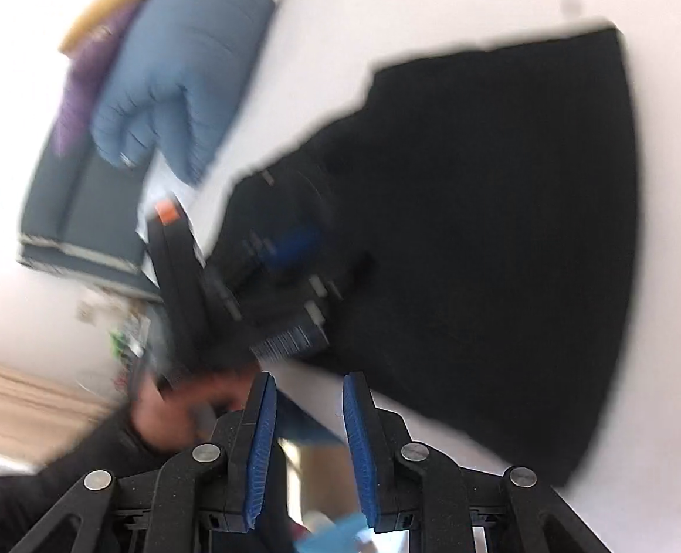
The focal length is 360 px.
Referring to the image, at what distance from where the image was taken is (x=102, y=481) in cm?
5.8

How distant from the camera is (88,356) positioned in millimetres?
1702

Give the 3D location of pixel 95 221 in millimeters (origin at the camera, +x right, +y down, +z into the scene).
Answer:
(-1202, -295, 1470)

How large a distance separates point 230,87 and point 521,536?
103.1cm

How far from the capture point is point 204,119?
861 mm

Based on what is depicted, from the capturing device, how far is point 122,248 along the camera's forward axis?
1.528m

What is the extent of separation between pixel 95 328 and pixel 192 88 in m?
1.581

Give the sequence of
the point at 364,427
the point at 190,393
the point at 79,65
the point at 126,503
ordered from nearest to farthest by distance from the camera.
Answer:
the point at 126,503 < the point at 364,427 < the point at 190,393 < the point at 79,65

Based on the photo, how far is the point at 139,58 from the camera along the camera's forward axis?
766 millimetres

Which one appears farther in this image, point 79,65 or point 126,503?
point 79,65

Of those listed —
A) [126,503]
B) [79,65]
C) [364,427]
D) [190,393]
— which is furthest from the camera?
[79,65]

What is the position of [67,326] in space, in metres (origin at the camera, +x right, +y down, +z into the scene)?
(-1.564, 0.270, 1.614)

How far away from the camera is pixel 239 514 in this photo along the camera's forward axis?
6.1cm

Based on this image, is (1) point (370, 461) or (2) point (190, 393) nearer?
(1) point (370, 461)

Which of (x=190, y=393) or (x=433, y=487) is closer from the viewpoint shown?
(x=433, y=487)

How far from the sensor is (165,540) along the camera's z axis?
4.7cm

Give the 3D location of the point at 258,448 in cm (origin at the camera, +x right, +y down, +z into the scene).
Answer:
(-2.1, 4.5, 8.4)

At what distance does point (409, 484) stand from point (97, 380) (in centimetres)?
230.3

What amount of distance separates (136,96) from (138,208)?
2.935 feet

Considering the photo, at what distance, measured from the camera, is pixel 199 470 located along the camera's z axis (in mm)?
69

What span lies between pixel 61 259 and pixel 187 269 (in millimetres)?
1693

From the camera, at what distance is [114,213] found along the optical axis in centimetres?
151.3

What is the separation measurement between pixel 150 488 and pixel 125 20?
1.363 m
